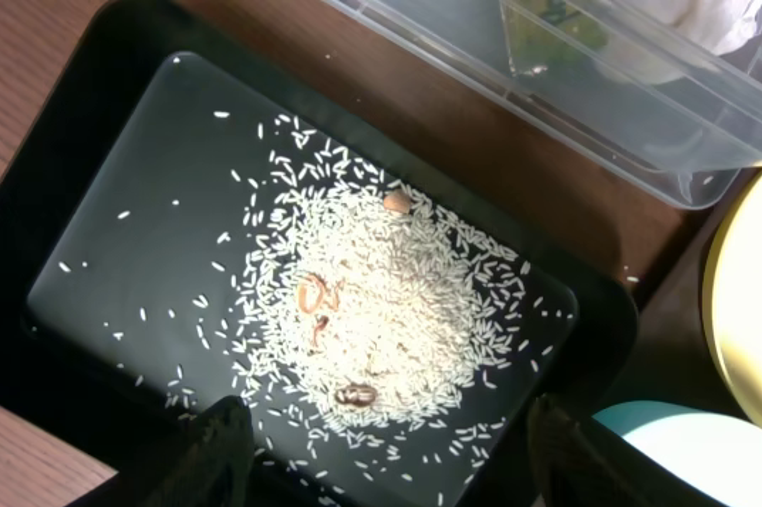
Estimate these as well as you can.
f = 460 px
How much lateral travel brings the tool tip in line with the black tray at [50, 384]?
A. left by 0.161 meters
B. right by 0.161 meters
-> A
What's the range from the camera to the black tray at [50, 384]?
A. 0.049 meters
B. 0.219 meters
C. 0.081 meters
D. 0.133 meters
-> B
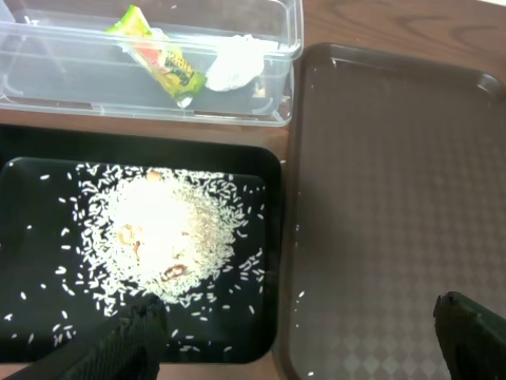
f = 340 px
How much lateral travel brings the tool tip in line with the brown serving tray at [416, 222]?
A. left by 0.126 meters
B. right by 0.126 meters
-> B
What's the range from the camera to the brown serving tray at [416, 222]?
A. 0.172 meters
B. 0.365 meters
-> B
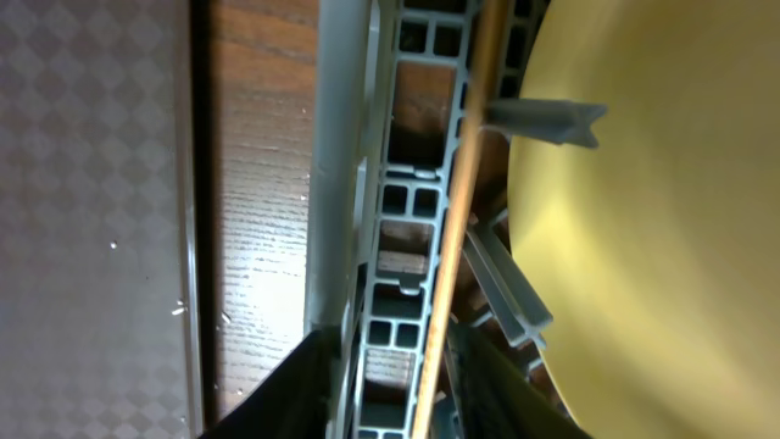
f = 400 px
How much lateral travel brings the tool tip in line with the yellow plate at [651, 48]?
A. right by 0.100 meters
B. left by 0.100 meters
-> A
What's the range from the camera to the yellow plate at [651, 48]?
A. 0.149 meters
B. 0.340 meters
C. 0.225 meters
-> A
